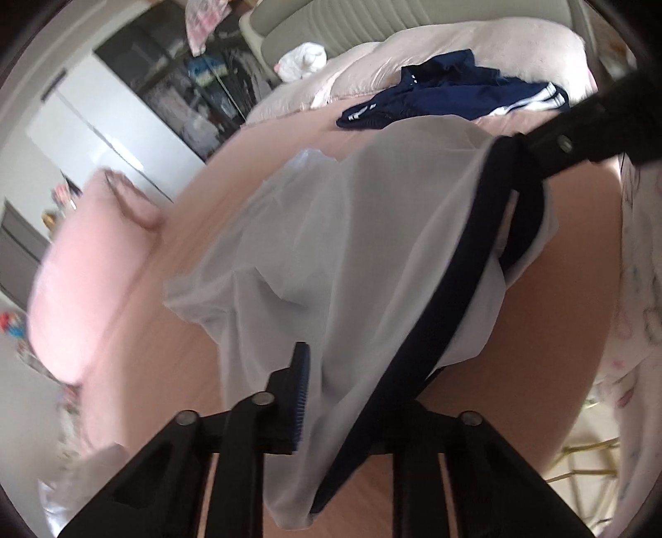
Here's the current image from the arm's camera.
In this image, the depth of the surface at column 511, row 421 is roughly 4.2 inches.
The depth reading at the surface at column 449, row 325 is 2.8 inches.
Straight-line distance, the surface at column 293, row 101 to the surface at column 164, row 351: 31.7 inches.
